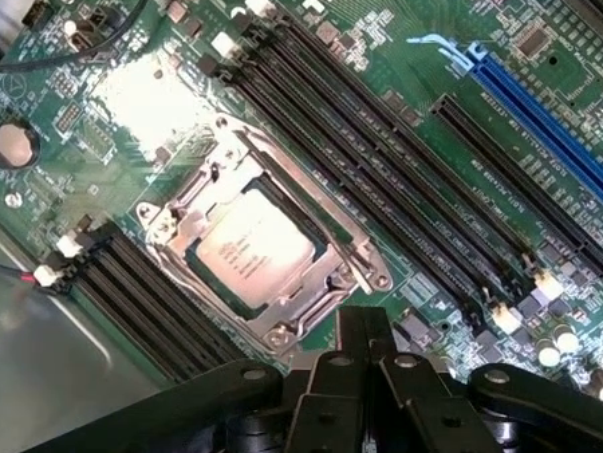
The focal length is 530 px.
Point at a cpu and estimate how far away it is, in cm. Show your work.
Location: (248, 251)
Edge pixels: (221, 218), (287, 281)
Apparent span = √((287 − 221)² + (281 − 218)²) = 91 px
True span ≈ 3.8 cm
Depth = focal length × true span ÷ apparent span = 530 × 3.8 ÷ 91 = 22.1 cm
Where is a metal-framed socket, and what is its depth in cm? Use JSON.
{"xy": [357, 267], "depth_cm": 21.8}
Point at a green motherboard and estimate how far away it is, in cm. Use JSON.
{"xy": [429, 22], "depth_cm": 19.8}
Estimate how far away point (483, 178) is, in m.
0.205
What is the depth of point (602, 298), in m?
0.204
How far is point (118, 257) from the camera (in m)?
0.243
